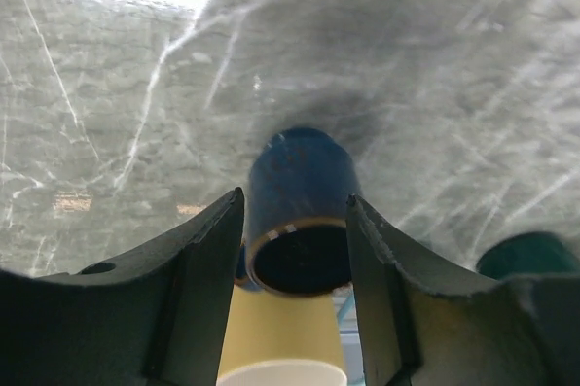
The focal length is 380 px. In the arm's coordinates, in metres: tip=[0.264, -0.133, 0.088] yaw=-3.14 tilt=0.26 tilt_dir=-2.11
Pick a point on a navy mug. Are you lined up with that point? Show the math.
Navy mug: at (304, 181)
Spot straight below the gripper: (281, 96)
Gap right in the image ≈ 0.007 m
Gap up in the image ≈ -0.017 m
Image right, in the arm's axes = (cos(yaw), sin(yaw)) = (cos(-3.14), sin(-3.14)) = (-1.000, -0.002)
Image up, in the arm's axes = (-sin(yaw), cos(yaw)) = (0.002, -1.000)
Move = gap right × image right + gap up × image up = 0.007 × (-1.000, -0.002) + (-0.017) × (0.002, -1.000) = (-0.007, 0.017) m
Target = tip + move = (0.264, -0.133) + (-0.007, 0.017) = (0.257, -0.116) m
Distance to move = √((-0.007)² + 0.017²) = 0.018 m
Lined up (within 0.02 m)? 0.018 < 0.02, so yes
